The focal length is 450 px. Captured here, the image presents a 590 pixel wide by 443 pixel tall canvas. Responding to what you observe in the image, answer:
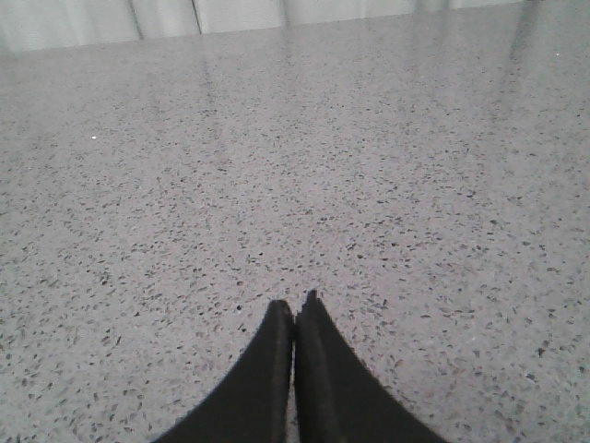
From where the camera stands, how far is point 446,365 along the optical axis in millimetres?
153

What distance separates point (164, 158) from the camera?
0.968 feet

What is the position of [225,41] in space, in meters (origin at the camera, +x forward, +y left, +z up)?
(0.521, 0.080, 0.185)

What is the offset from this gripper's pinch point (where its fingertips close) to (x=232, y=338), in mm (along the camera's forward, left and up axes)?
(53, 23, -17)

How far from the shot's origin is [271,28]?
1.825 feet

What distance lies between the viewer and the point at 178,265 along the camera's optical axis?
20.6 cm

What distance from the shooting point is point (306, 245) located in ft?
0.689

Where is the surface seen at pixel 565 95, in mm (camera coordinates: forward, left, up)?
(323, -190, 76)

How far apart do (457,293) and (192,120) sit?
9.37 inches

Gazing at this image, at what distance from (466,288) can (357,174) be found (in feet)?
0.319

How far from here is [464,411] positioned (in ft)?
0.458

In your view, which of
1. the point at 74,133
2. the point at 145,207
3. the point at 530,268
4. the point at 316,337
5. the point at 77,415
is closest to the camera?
the point at 316,337

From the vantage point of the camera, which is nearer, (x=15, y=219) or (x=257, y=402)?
(x=257, y=402)

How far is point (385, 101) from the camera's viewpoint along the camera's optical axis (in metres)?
0.341

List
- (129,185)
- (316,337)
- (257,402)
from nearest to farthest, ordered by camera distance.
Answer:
(257,402)
(316,337)
(129,185)

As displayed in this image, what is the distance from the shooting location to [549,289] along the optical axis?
177mm

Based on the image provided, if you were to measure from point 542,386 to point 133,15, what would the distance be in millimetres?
561

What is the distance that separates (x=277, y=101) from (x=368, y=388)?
0.308 metres

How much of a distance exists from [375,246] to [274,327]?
117 mm

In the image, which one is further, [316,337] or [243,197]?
[243,197]

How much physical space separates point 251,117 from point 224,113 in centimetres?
2.5

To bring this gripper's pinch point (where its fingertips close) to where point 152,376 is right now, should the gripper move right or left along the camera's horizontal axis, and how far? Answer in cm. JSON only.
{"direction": "left", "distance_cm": 4.9}

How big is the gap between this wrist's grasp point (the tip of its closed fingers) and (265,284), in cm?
7.6

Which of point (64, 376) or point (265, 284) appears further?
point (265, 284)

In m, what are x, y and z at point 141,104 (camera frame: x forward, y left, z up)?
(0.377, 0.127, 0.081)

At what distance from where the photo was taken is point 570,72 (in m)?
0.358

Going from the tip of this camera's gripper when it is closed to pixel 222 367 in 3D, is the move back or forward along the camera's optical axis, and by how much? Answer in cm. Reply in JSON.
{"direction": "forward", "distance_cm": 4.3}
